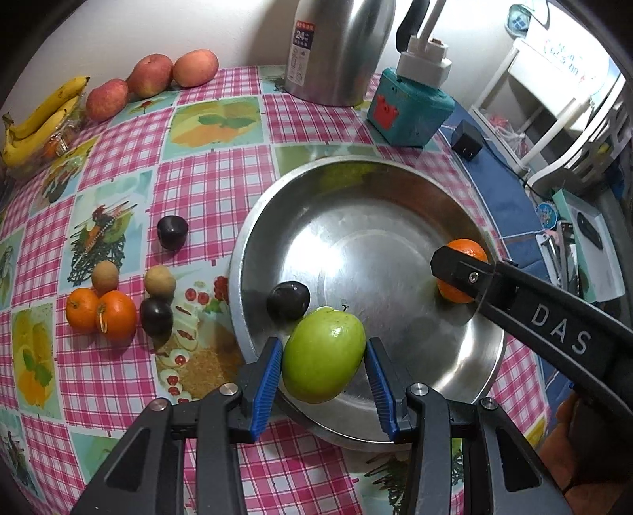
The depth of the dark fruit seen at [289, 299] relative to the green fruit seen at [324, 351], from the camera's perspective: farther.
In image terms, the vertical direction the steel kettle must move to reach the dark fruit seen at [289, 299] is down.
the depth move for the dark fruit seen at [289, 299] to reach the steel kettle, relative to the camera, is farther
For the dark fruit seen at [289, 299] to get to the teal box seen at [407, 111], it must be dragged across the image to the right.
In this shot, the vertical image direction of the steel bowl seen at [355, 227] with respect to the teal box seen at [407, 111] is down.
